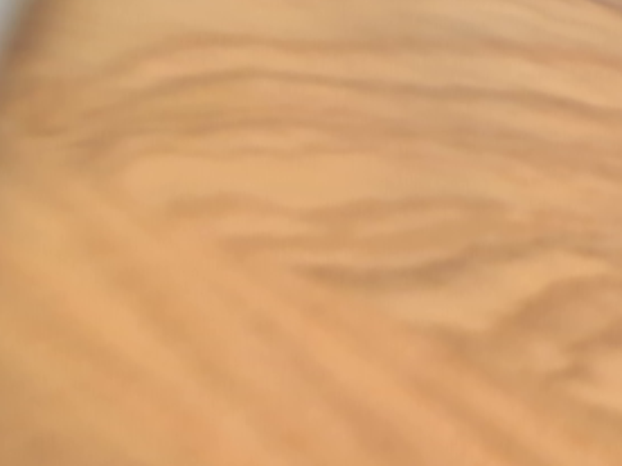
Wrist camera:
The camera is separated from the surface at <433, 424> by 197 millimeters.
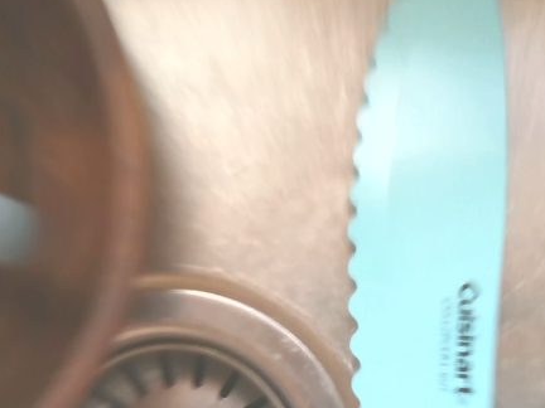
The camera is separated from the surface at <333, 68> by 235 millimeters.
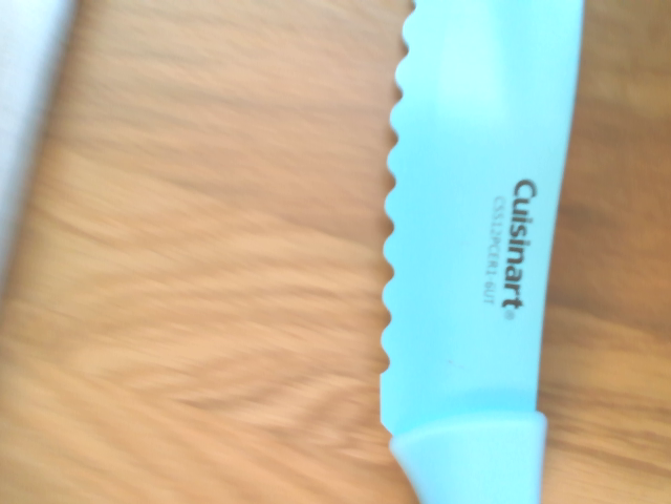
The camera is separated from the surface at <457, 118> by 149 millimeters.
